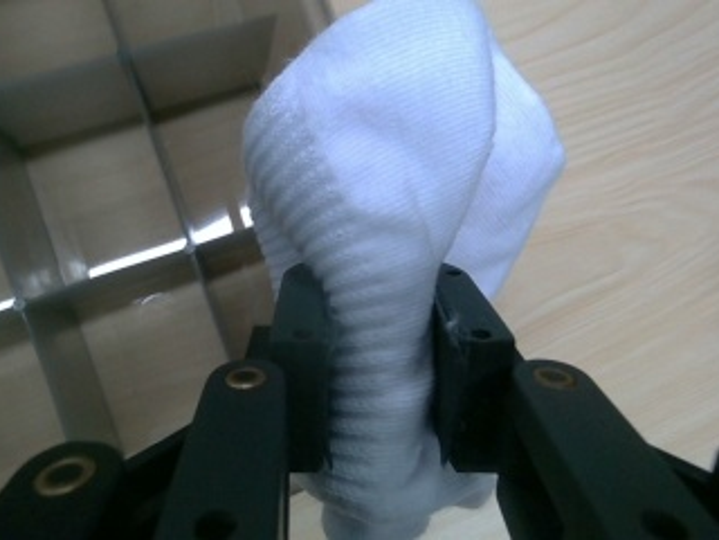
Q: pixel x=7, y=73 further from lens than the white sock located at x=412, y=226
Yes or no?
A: Yes.
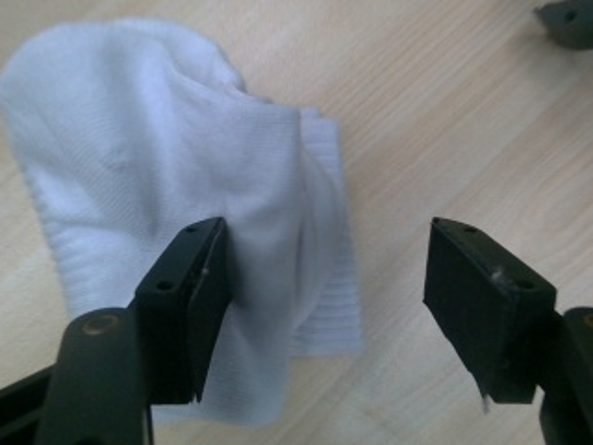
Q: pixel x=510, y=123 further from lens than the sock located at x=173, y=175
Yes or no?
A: Yes.
